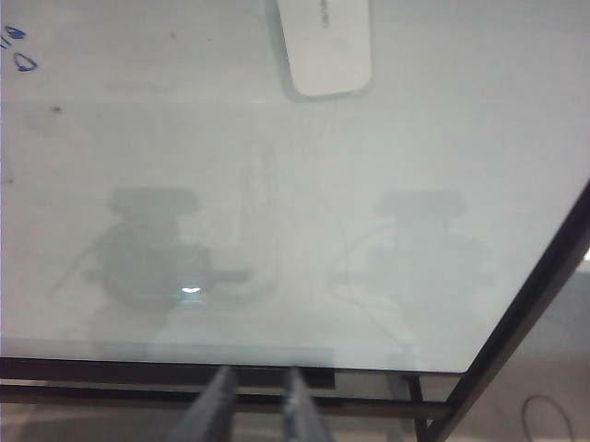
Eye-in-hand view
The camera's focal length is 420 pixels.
depth of the spot at 324,102:
14.5 inches
farther from lens, the spot at 346,353 or the eraser at 327,47:
The spot at 346,353
the spot at 104,81 or the spot at 235,232 in front:
The spot at 104,81
deeper object, the spot at 37,250 vs the spot at 313,64:
The spot at 37,250
the spot at 137,29 z-depth:
12.9 inches
